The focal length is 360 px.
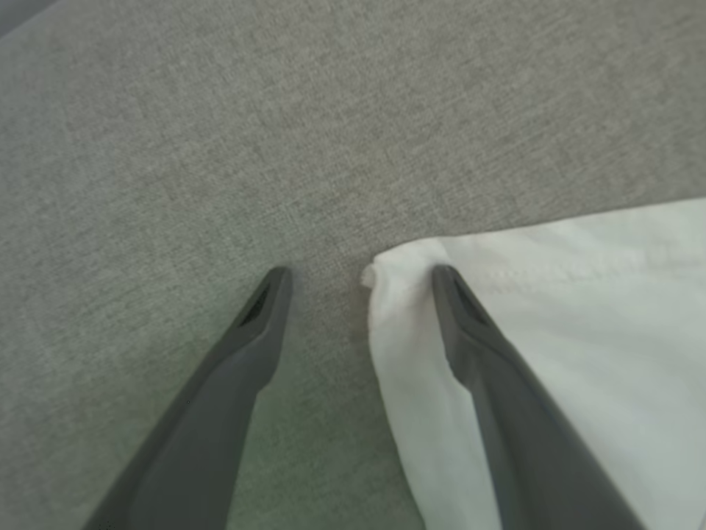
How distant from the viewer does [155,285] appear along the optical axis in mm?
96

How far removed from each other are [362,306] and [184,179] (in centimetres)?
6.0

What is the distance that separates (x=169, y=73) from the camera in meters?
0.098

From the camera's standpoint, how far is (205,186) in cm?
9.6

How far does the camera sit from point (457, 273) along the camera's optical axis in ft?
0.304

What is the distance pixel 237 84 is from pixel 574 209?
0.098 meters

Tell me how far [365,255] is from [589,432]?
73 millimetres

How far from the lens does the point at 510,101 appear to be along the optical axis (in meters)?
0.095

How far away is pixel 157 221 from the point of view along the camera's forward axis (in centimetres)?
9.6

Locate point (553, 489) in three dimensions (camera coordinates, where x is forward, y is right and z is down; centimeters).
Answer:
(5.1, 2.9, 3.2)

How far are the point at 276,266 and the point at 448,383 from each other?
54 mm

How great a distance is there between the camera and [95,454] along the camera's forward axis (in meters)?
0.098

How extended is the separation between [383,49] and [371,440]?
10.7 cm

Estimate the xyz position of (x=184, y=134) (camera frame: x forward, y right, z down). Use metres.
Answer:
(0.097, -0.047, -0.036)

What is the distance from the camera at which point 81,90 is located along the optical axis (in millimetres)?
99

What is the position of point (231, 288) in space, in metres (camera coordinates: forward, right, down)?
(0.096, -0.033, 0.006)

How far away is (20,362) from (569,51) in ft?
0.579

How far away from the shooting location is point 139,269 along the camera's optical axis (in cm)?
9.6
